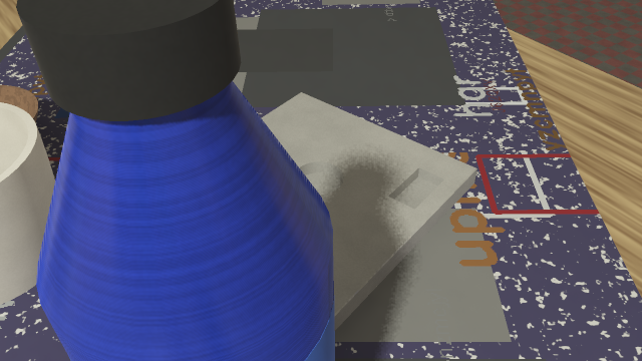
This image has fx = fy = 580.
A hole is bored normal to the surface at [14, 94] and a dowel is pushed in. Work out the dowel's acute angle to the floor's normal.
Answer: 65°
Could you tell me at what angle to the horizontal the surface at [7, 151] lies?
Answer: 85°
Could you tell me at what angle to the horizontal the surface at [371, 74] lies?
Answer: 0°
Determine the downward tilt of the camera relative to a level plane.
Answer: 41°
